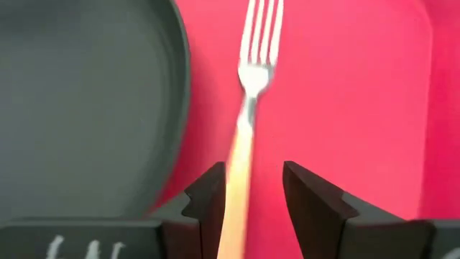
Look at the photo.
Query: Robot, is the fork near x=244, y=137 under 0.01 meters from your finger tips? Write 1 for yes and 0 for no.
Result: 0
